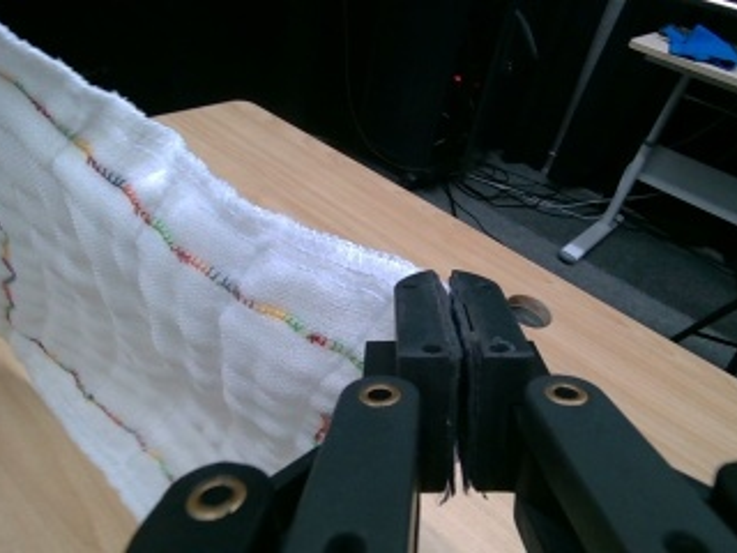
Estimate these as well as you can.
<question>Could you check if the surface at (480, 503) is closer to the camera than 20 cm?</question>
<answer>no</answer>
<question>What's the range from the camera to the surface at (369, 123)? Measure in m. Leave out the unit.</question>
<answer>1.876</answer>
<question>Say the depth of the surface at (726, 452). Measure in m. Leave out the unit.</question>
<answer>0.407</answer>
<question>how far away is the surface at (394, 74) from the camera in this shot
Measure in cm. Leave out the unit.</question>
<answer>170.8</answer>
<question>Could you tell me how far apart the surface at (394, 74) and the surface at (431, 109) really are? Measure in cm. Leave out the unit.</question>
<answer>17.6</answer>
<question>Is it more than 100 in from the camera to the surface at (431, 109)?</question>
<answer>no</answer>
